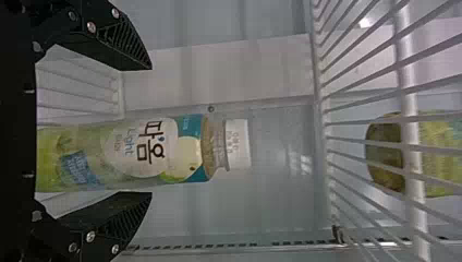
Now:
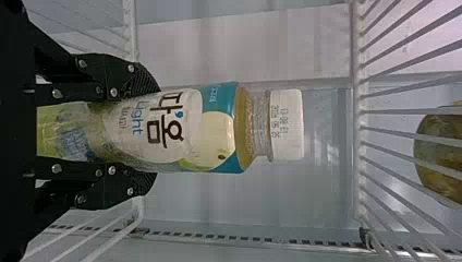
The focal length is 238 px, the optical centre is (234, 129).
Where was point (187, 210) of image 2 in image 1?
[176, 224]
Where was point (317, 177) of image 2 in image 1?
[293, 184]
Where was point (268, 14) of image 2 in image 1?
[242, 43]
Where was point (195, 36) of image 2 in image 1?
[178, 63]
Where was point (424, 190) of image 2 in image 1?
[373, 184]
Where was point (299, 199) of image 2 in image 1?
[278, 205]
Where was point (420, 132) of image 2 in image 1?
[367, 138]
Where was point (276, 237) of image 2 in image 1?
[260, 241]
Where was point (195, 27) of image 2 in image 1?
[177, 55]
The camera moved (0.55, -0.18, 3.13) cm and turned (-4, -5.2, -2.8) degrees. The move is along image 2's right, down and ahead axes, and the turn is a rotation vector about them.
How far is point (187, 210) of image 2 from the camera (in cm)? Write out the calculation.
Match in image 1: (176, 224)
Lens distortion: small
With the camera's turn undone = (176, 224) rotated by (4, 5.2, 2.8) degrees = (196, 201)
Disparity in x = 196 - 187 = 9 px, too small to triangulate
Estimated depth ≈ 32.9 cm
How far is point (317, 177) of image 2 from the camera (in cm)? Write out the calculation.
Match in image 1: (293, 184)
Lens distortion: small
With the camera's turn undone = (293, 184) rotated by (4, 5.2, 2.8) degrees = (313, 171)
Disparity in y = 171 - 177 = -6 px, too small to triangulate
Estimated depth ≈ 29.9 cm
